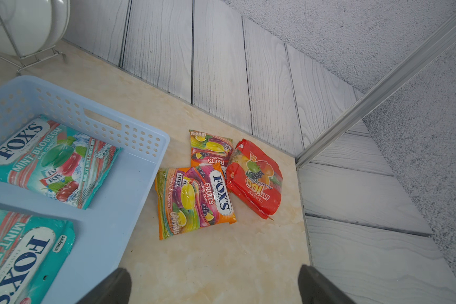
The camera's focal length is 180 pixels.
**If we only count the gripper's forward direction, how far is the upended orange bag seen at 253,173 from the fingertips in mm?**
about 306mm

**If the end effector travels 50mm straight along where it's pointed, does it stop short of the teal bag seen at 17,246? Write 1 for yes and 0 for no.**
1

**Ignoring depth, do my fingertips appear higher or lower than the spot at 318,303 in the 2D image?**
higher

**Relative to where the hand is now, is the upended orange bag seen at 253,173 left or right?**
right

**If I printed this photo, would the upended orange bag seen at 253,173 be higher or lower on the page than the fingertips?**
higher

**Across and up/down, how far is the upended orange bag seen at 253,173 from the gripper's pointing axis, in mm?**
86mm right, 107mm down

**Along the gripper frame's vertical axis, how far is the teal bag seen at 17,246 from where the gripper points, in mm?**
94mm down

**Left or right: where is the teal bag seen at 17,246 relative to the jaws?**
left

